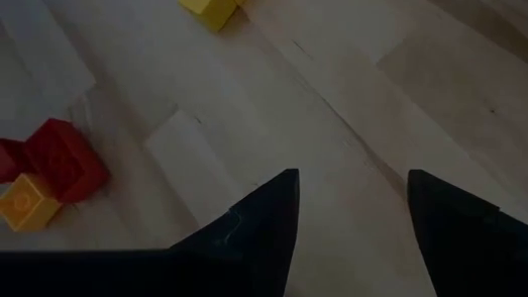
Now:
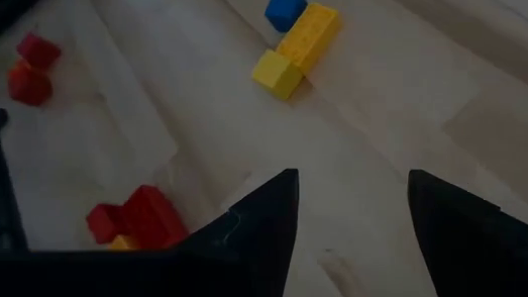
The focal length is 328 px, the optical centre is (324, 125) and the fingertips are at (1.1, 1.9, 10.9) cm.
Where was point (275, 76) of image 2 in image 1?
[203, 2]
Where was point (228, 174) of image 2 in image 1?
[152, 107]
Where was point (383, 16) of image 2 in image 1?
out of view
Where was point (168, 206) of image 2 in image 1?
[83, 143]
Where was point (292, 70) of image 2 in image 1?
out of view
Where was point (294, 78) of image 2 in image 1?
[226, 6]
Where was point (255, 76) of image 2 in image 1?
[181, 0]
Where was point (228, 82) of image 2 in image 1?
[153, 9]
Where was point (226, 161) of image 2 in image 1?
[150, 94]
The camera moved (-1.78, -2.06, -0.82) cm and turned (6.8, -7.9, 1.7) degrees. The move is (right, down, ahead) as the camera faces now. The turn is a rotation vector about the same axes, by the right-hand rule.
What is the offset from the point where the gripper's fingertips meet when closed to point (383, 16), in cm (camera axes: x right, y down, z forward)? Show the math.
Match in image 1: out of view, so can't triangulate
Depth by eye ≈ 30.4 cm
Right of the camera = (x - centre x) · depth / focal length = (383 - 324) · 30.4 / 328 = 5.5 cm
Down from the camera = (y - centre y) · depth / focal length = (16 - 125) · 30.4 / 328 = -10.1 cm
Offset = (right, down, depth) - fingertips = (5.5, -10.1, 30.4) - (1.1, 1.9, 10.9) = (4.4, -12.0, 19.5) cm
Between the fingers? no
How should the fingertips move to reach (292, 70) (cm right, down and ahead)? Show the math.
Match in image 1: out of view, so can't triangulate
Depth by eye ≈ 28.9 cm
Right of the camera = (x - centre x) · depth / focal length = (292 - 324) · 28.9 / 328 = -2.8 cm
Down from the camera = (y - centre y) · depth / focal length = (70 - 125) · 28.9 / 328 = -4.8 cm
Offset = (right, down, depth) - fingertips = (-2.8, -4.8, 28.9) - (1.1, 1.9, 10.9) = (-3.9, -6.7, 18.0) cm
Between the fingers? no
